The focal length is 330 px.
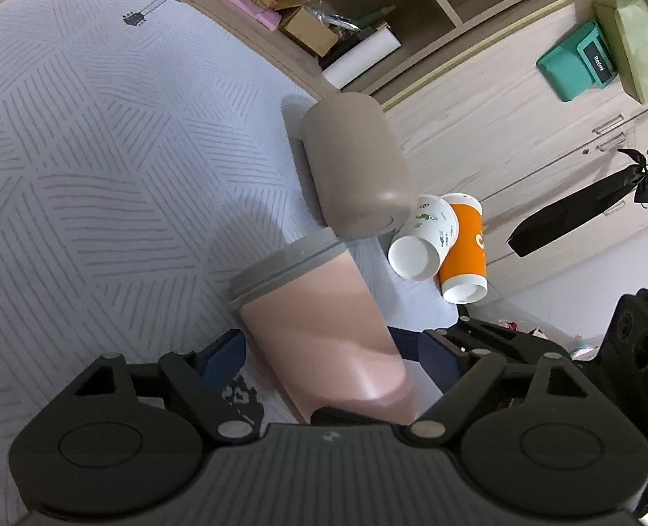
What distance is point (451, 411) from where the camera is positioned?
64mm

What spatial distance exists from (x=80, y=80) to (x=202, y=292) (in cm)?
14.2

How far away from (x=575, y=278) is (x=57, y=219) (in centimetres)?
155.1

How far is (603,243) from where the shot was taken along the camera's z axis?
0.96 metres

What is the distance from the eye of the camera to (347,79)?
62.3 cm

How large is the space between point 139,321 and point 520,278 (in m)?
1.38

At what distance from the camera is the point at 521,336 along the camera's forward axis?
0.18 meters

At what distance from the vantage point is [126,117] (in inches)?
5.65

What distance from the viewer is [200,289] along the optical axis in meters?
0.15

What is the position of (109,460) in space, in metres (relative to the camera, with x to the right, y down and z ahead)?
(-0.041, 0.037, 0.043)

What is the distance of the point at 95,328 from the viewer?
101mm

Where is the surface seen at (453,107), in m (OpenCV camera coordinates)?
(0.251, -0.301, 0.549)

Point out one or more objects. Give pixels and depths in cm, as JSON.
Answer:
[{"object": "orange paper cup", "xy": [464, 263], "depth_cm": 37.1}, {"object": "beige cup", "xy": [356, 162], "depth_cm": 21.5}, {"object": "white floral paper cup", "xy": [422, 246], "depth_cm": 28.9}, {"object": "grey bedspread", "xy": [83, 162], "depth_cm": 11.7}]

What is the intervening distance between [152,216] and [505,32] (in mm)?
619

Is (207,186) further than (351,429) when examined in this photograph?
Yes

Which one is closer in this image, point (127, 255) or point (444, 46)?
point (127, 255)

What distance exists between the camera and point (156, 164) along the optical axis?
0.497 ft
